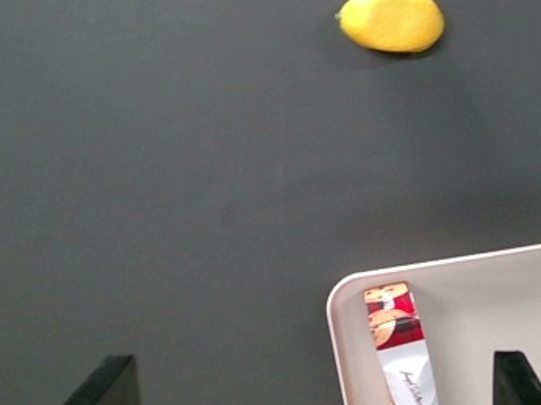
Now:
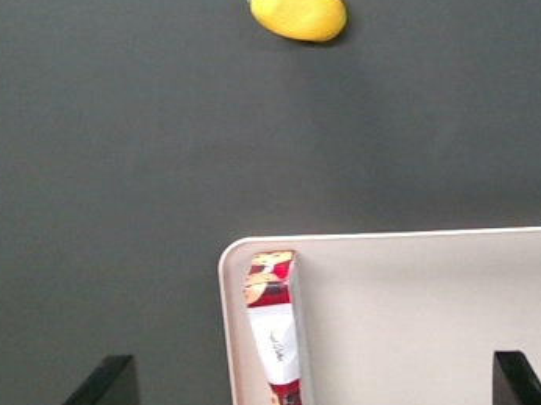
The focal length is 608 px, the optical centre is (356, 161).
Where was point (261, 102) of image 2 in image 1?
[357, 125]
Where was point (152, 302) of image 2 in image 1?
[255, 357]
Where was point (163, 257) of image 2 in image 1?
[263, 305]
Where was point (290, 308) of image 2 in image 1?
[423, 345]
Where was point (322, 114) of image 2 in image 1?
[424, 130]
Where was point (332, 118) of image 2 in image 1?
[434, 133]
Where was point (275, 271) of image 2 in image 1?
[399, 306]
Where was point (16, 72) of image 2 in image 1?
[87, 124]
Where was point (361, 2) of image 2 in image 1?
[454, 6]
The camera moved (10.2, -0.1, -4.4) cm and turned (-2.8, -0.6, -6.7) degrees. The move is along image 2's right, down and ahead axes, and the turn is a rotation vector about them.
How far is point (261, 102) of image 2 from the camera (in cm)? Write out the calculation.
In image 1: (357, 125)
Lens distortion: small
Corrected for the turn = (357, 125) rotated by (2.8, 0.6, 6.7) degrees = (369, 96)
Shift in x = 369 - 261 = 108 px
Pixels from centre = 369 - 356 = 13 px
Depth = (focal length * move right - pixels from centre * move ahead) / shift = (608 * 10.2 - 13 * (-4.4)) / 108 = (6201.6 - (-57.2)) / 108 = 6258.8 / 108 = 58.0 cm
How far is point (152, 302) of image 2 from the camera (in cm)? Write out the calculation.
In image 1: (255, 357)
Lens distortion: small
Corrected for the turn = (255, 357) rotated by (2.8, 0.6, 6.7) degrees = (243, 312)
Shift in x = 243 - 152 = 91 px
Pixels from centre = 243 - 356 = -113 px
Depth = (focal length * move right - pixels from centre * move ahead) / shift = (608 * 10.2 - (-113) * (-4.4)) / 91 = (6201.6 - 497.2) / 91 = 5704.4 / 91 = 62.7 cm
